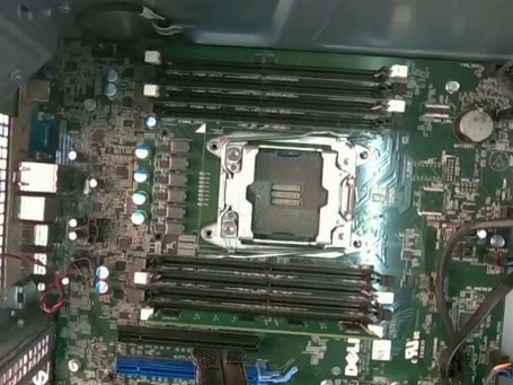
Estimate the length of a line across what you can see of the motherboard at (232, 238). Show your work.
True span ≈ 26.3 cm
Endpoints: (21, 222), (437, 255)
Span in the image = √((437 − 21)² + (255 − 222)²) = 417 px
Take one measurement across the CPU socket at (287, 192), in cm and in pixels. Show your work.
True span ≈ 8.6 cm
Endpoints: (218, 189), (355, 195)
Span in the image = √((355 − 218)² + (195 − 189)²) = 137 px
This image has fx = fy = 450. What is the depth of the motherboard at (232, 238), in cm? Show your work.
Depth = focal length × true span / span in the image = 450 × 26.3 / 417 = 28.4 cm
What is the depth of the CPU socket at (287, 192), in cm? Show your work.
Depth = focal length × true span / span in the image = 450 × 8.6 / 137 = 28.2 cm
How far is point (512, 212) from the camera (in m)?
0.275
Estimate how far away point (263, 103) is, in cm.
28.3
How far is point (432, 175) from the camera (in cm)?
28.1
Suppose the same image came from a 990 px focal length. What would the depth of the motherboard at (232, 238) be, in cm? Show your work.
Depth = focal length × true span / span in the image = 990 × 26.3 / 417 = 62.4 cm
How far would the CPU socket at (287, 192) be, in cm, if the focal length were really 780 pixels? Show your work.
Depth = focal length × true span / span in the image = 780 × 8.6 / 137 = 49.0 cm
